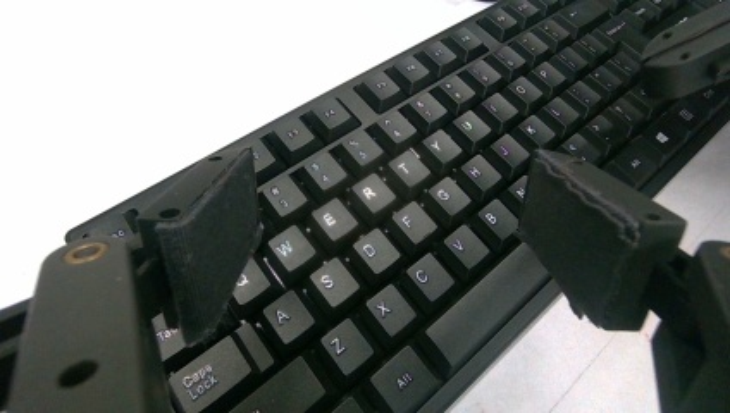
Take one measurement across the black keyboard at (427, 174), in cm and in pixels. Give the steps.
Actual size ≈ 13.1 cm
Edge pixels: (371, 68), (514, 340)
Size in the image = sqrt((514 - 371)^2 + (340 - 68)^2) = 307 px
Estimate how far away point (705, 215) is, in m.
0.179
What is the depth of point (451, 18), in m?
0.233
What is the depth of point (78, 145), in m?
0.167
